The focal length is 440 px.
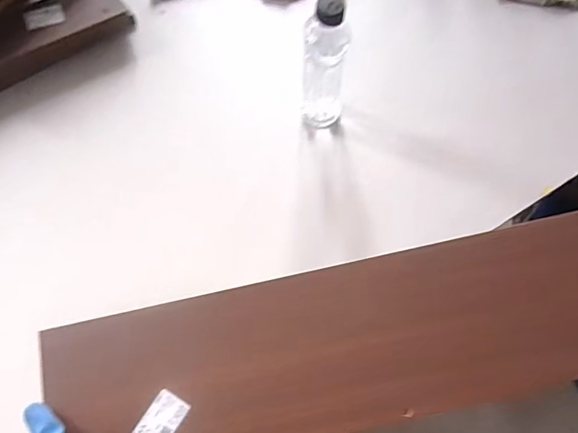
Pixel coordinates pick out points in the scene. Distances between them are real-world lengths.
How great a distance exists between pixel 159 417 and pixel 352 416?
286 millimetres

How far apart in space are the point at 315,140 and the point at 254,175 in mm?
132

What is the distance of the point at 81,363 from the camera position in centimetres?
54.6

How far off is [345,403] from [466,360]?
19.6cm

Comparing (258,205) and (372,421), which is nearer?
(372,421)

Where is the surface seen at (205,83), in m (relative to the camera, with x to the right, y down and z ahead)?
(-0.152, -0.244, 0.856)

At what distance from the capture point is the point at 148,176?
0.755 metres

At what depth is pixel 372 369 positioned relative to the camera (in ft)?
2.045

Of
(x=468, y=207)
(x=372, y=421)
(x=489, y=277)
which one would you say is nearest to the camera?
(x=489, y=277)

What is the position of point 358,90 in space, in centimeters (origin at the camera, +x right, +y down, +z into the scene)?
(13.7, -23.9, 86.8)

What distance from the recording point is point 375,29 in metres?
0.915

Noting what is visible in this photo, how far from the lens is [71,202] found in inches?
29.46

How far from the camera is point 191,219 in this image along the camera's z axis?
72.5 centimetres

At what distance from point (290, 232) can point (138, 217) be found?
9.88 inches

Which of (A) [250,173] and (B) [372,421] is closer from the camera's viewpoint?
(B) [372,421]

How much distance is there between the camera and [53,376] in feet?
1.747

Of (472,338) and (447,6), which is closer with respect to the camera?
(472,338)

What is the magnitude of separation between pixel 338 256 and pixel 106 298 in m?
0.383

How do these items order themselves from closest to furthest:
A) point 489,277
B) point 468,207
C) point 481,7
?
point 489,277
point 468,207
point 481,7

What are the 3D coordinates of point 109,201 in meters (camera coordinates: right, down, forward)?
(-0.294, -0.021, 0.744)

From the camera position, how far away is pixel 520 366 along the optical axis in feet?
1.640

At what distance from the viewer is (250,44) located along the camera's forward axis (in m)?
0.897

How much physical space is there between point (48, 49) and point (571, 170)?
3.072 feet
